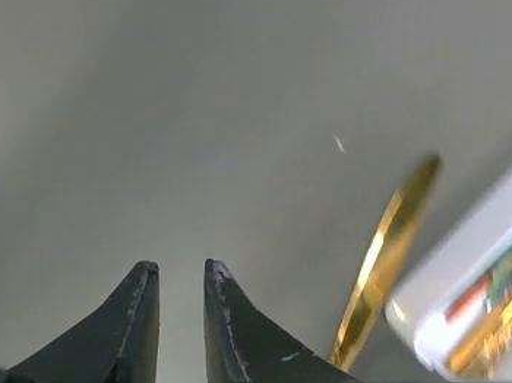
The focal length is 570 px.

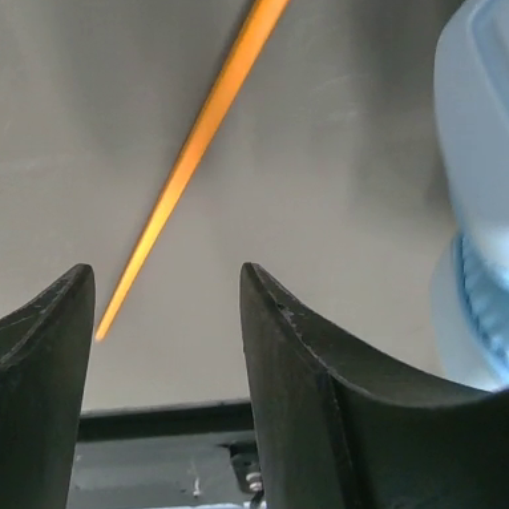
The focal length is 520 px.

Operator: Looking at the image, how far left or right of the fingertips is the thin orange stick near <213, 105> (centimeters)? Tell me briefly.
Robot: From here, 1.4 centimeters to the right.
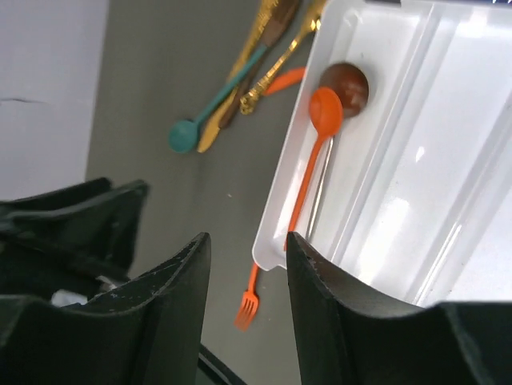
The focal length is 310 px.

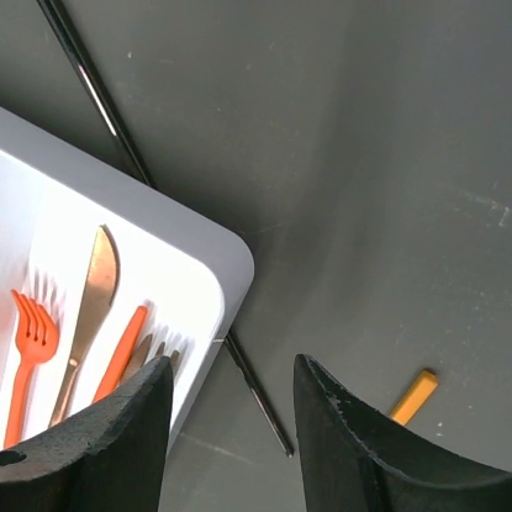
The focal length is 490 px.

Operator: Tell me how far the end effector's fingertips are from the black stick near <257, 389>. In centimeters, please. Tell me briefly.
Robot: Close to 8.0 centimeters.
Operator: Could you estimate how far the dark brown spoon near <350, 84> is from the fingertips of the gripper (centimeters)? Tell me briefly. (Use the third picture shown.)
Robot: Roughly 18.3 centimeters.
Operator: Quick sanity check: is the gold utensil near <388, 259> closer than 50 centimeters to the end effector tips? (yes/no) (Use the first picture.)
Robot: Yes
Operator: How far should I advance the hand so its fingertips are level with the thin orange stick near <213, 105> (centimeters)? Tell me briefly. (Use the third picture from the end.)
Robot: About 4.2 centimeters.
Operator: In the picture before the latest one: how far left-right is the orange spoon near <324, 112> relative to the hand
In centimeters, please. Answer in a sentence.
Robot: I'd say 6.6 centimeters to the right.
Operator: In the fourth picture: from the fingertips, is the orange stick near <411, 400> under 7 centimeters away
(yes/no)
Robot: No
